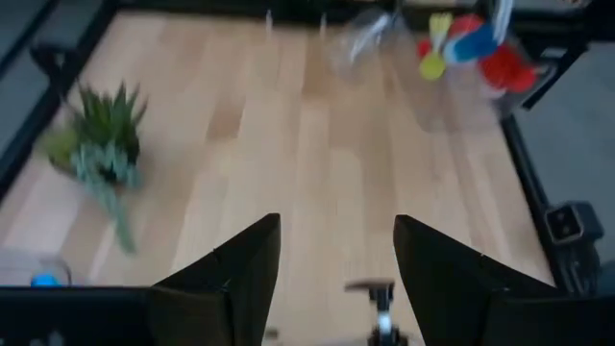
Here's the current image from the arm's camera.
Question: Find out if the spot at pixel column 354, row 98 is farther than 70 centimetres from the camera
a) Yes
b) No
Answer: b) No

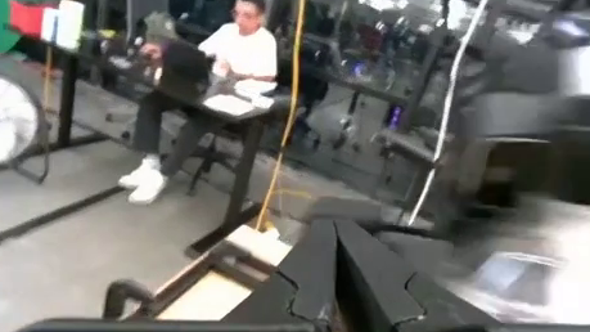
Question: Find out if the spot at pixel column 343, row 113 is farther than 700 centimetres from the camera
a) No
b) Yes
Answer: a) No

